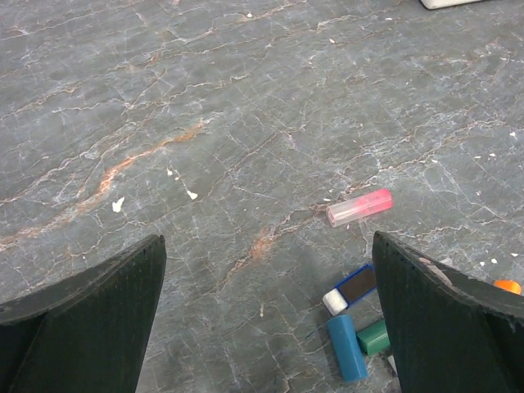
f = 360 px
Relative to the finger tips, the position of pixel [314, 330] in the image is lower.
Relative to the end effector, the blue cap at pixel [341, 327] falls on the right.
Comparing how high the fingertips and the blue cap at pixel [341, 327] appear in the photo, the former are higher.
